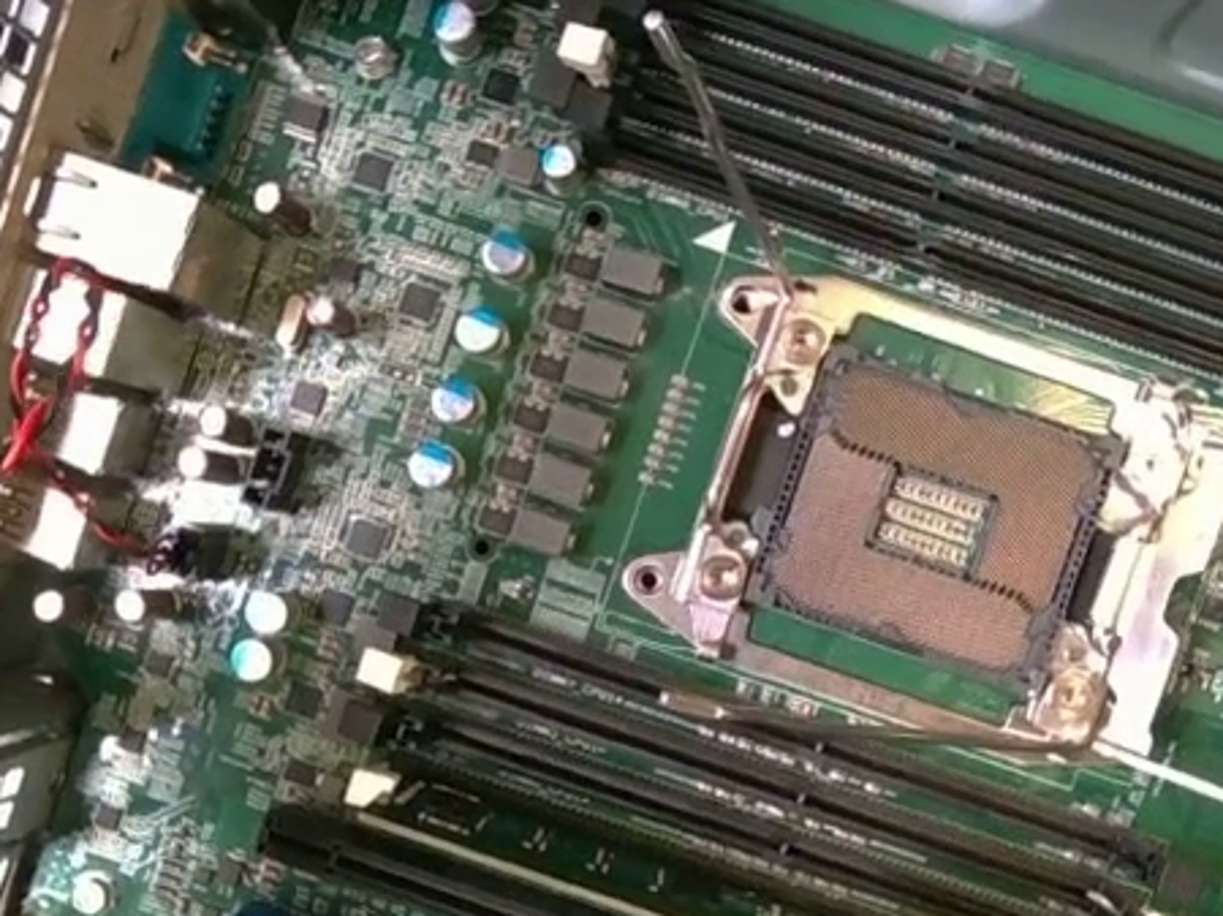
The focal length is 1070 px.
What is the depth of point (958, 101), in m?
0.200
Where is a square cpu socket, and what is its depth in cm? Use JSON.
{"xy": [938, 509], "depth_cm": 20.6}
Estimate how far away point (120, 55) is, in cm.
18.4
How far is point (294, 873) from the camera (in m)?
0.208
